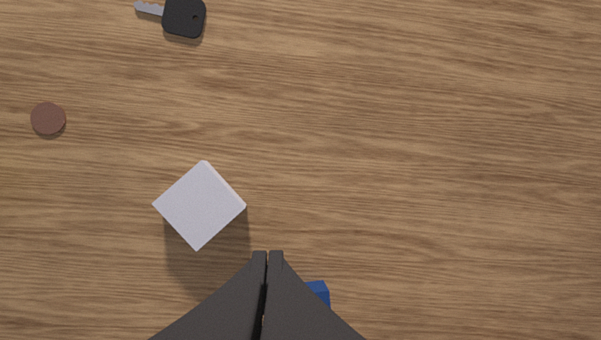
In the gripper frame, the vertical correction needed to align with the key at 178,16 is 87 mm up.
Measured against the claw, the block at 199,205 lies left.
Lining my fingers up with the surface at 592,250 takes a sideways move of 244 mm right.
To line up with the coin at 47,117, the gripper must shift left.
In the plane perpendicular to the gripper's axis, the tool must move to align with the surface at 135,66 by 98 mm left and 55 mm up.
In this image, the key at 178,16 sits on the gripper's left.
